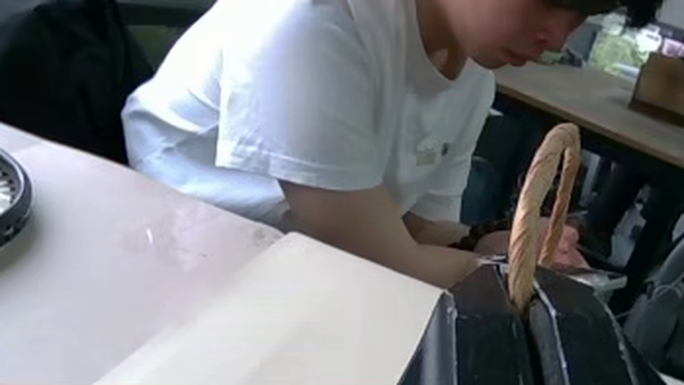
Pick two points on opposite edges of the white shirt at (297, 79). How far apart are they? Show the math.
Real span: about 40.9 cm
Endpoints: (141, 87), (487, 71)
Span in pixels = sqrt((487 - 141)^2 + (87 - 71)^2) = 346 px
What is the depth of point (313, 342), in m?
0.501
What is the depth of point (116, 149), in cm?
89.0
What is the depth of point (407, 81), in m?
0.845
